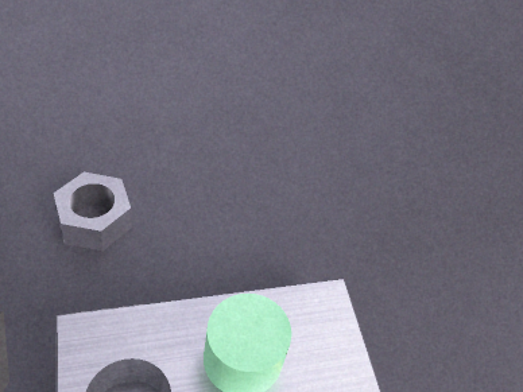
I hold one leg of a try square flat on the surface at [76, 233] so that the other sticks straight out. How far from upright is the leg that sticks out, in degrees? 89°.
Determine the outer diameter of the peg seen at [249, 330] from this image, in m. 0.019 m.
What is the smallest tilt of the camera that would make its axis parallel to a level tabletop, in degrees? 51°.
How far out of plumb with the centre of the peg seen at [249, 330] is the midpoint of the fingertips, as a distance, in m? 0.020 m.
